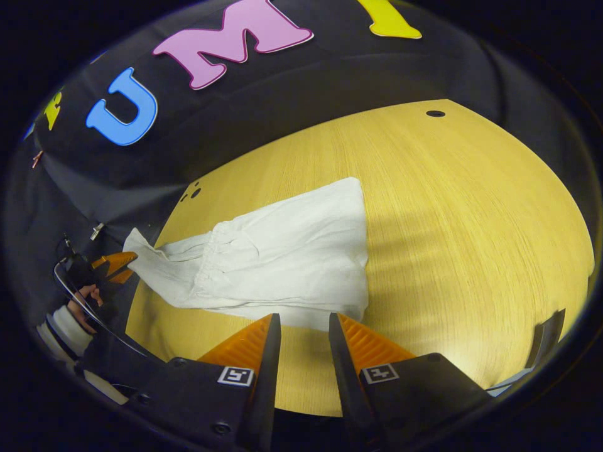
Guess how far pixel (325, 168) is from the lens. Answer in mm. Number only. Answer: 431
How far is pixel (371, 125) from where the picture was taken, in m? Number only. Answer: 0.472
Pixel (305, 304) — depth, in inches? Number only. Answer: 8.0
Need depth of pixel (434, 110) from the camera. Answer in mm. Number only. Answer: 397
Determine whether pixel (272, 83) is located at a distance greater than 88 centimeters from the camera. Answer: no
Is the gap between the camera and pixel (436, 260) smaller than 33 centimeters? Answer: yes
